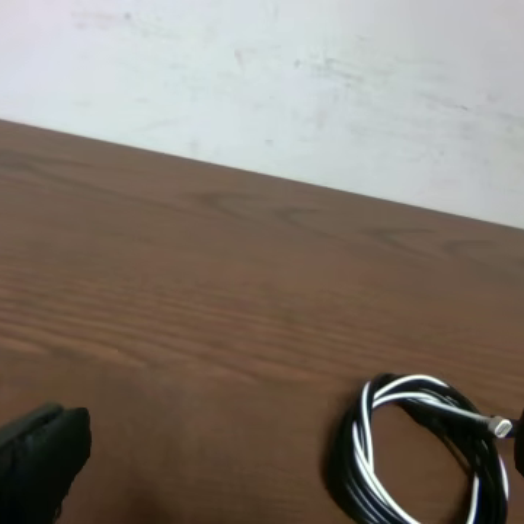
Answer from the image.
In the pointing direction, the distance still to close between the jaws and the small silver plug at (501, 427) is fifteen centimetres.
The distance from the camera to the coil at (358, 451) is twenty-six centimetres.
In the gripper frame, the vertical correction needed to align with the coil at (358, 451) is fourteen centimetres down.
Compared with the jaws, the coil at (358, 451) is off to the right.
To bring the tool in line with the small silver plug at (501, 427), nudge it right.
